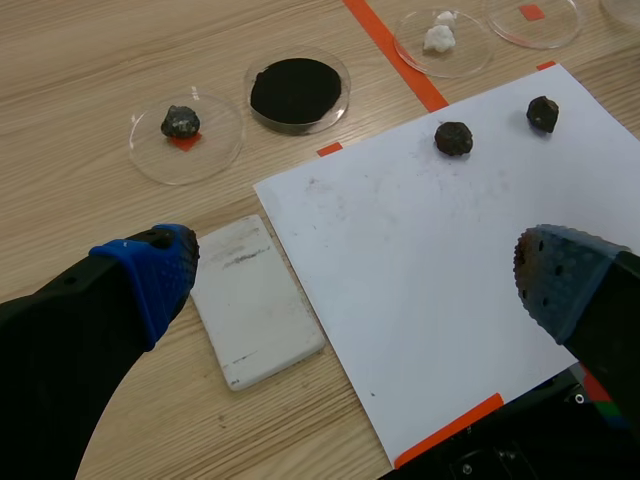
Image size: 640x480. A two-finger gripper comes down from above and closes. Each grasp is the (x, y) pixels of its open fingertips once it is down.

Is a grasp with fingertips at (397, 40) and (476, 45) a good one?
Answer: Yes

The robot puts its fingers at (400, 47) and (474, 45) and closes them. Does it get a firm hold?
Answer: Yes

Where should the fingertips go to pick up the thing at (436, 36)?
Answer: [[407, 46], [466, 44]]

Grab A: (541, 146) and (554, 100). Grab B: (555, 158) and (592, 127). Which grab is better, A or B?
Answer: A

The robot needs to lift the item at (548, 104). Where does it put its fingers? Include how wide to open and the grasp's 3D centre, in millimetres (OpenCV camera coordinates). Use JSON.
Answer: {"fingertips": [[530, 96], [554, 142]], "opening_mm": 50, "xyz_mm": [180, -106, 321]}

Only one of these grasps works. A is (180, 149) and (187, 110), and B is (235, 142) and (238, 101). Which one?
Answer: A

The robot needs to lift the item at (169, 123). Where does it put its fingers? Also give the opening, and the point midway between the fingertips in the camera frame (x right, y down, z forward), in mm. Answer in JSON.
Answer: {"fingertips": [[147, 131], [220, 129]], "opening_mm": 59, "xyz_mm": [-113, -94, 316]}

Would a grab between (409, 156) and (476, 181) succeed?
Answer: No

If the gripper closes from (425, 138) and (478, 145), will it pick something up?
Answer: Yes

